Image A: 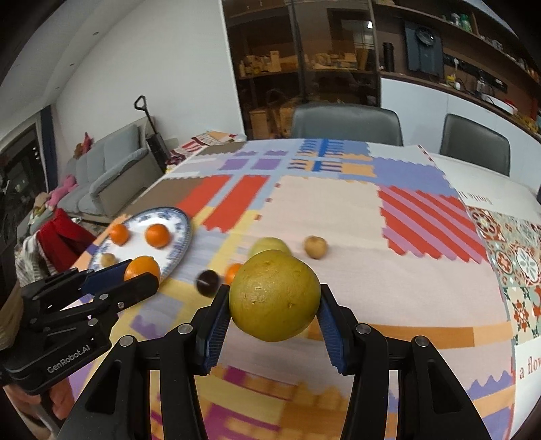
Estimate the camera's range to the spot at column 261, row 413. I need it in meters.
0.125

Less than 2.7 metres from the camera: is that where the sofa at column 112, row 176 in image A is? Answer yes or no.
Yes.

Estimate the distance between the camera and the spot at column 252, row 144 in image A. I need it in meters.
0.609

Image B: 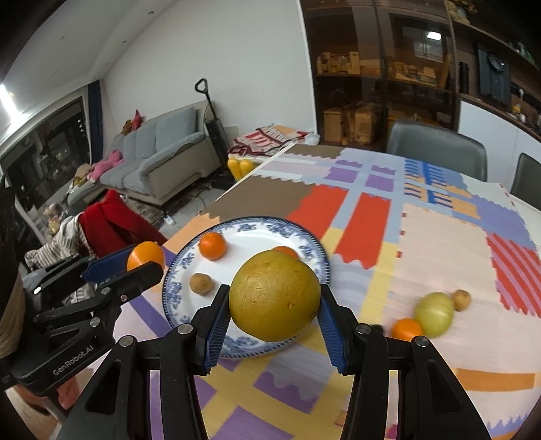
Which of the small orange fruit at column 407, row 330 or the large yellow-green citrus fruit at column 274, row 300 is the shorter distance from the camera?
large yellow-green citrus fruit

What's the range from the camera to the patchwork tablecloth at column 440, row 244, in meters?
0.247

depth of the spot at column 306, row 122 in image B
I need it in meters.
1.462

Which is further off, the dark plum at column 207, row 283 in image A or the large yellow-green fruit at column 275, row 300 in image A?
dark plum

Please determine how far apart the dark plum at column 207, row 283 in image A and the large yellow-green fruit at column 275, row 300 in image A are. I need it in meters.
0.140

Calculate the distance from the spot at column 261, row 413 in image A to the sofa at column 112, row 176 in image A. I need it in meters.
1.969

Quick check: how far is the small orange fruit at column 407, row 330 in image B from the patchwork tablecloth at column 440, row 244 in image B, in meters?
0.180

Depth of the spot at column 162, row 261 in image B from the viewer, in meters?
0.147

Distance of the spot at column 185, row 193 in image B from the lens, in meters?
2.086

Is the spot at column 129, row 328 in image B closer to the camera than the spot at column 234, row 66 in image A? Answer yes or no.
Yes.

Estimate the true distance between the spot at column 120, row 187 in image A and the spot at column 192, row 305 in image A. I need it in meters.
1.903

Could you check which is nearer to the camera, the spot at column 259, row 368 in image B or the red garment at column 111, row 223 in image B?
spot at column 259, row 368 in image B

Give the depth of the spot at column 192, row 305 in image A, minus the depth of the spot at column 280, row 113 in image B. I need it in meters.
-1.299

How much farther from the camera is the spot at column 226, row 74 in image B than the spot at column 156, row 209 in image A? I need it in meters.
1.080

